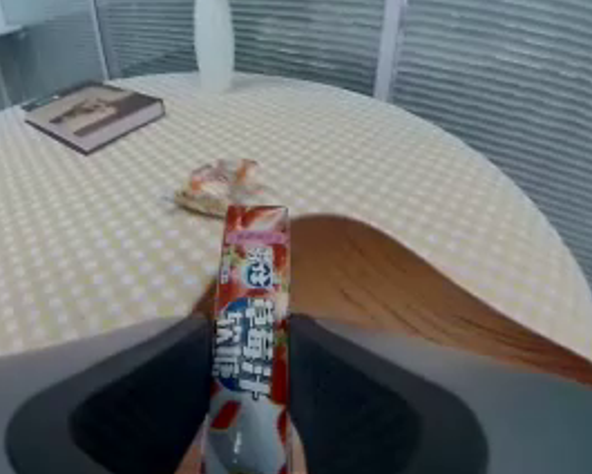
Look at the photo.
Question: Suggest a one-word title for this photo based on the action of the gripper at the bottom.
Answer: Holding

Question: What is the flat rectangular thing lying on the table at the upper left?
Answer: It is a book with a dark cover.

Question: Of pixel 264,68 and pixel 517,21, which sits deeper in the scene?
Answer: Pixel 264,68

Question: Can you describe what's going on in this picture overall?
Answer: A dark gripper holds a slim, mostly red packet with Chinese writing on it. Behind it is a round table with a few items on top, and a curved piece of brown wood is in front. Slatted blinds cover the background.

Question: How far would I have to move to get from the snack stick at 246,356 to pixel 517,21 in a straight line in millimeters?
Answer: 715 mm

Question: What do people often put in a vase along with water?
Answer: Cut flowers

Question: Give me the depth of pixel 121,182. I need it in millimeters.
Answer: 378 mm

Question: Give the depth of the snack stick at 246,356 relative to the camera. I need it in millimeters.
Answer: 118 mm

